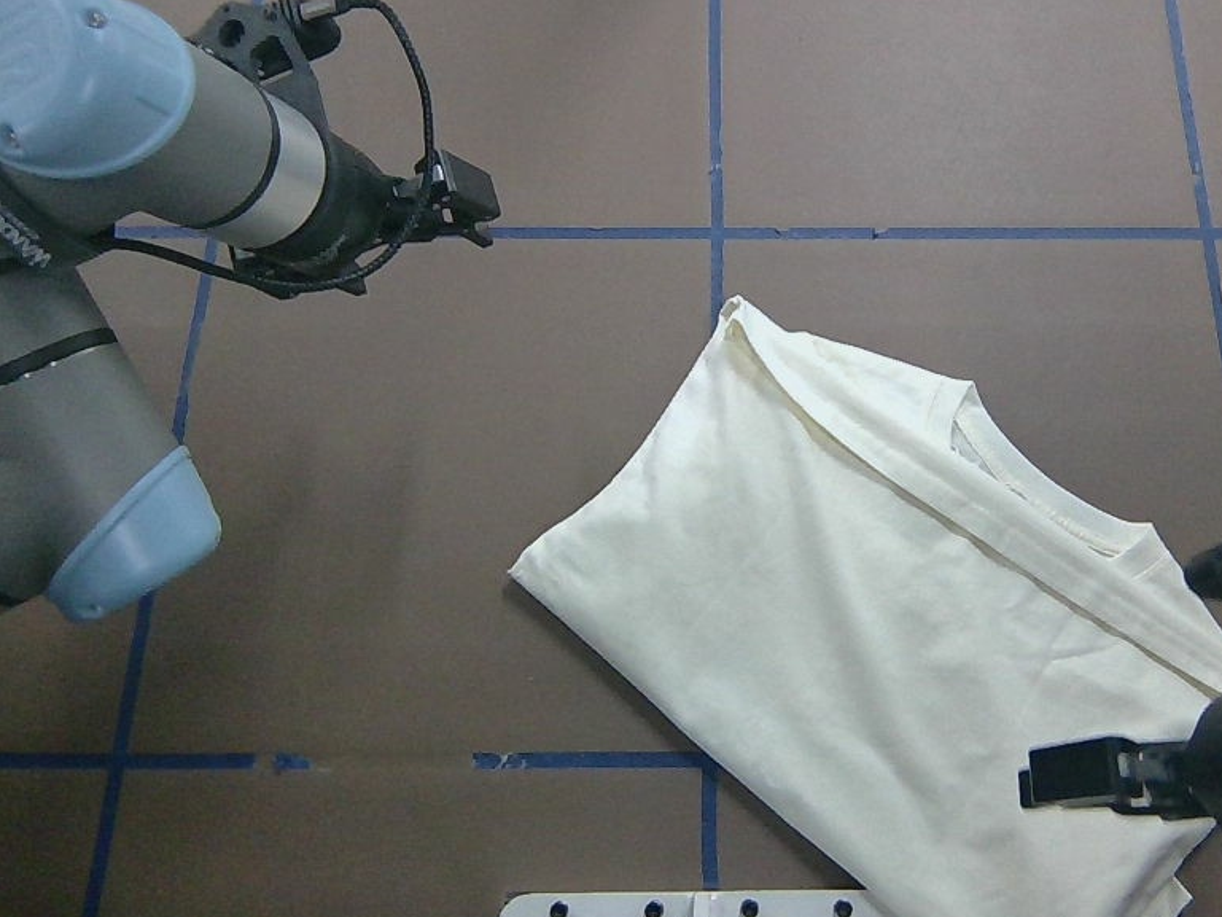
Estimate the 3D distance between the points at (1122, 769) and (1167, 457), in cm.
38.1
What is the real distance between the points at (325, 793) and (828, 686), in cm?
34.5
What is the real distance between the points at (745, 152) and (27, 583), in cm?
60.9
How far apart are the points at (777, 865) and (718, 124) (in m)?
0.570
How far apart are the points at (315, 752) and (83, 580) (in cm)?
33.6
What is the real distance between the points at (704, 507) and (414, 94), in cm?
44.1
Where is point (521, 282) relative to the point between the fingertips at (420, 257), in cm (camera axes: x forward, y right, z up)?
16.0, 3.4, -0.5
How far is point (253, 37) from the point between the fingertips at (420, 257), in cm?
18.4
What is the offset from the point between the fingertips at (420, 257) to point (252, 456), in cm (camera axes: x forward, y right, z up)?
9.8, -15.3, -13.8
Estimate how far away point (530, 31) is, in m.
0.973
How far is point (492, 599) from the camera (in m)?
0.793
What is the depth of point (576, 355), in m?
0.860
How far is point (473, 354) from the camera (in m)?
0.859
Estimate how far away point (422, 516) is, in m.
0.816
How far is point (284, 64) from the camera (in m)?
0.581
